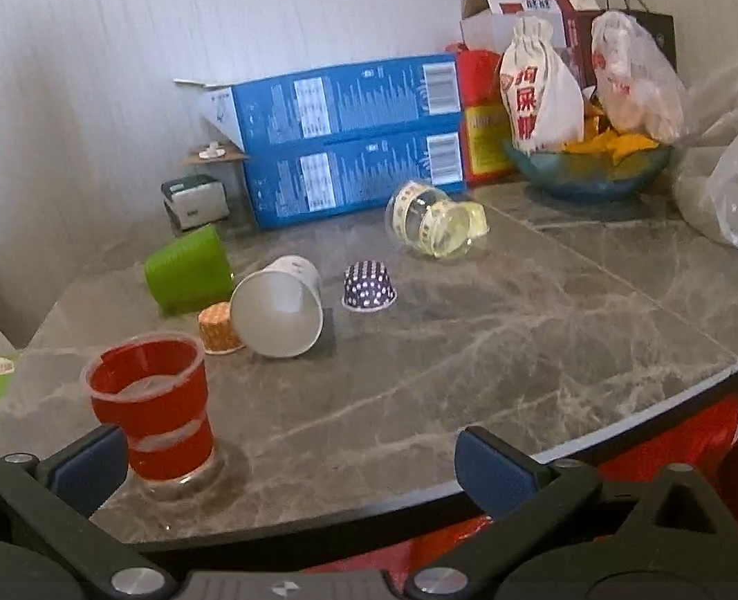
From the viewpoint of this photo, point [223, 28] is 31.5 in away.
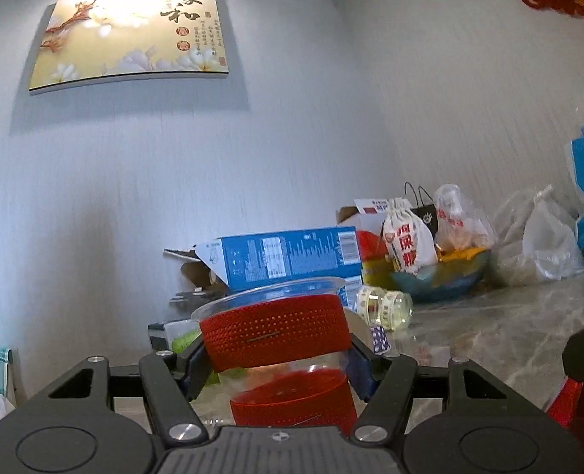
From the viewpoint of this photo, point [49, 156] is 26.8 in away.
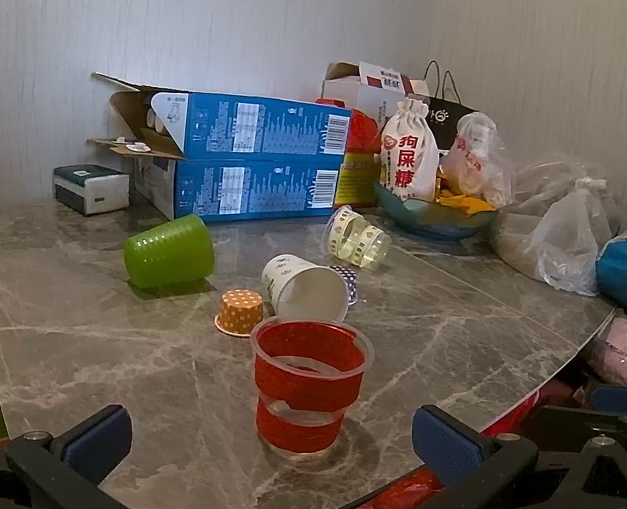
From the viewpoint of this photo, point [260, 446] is 10.6 in away.
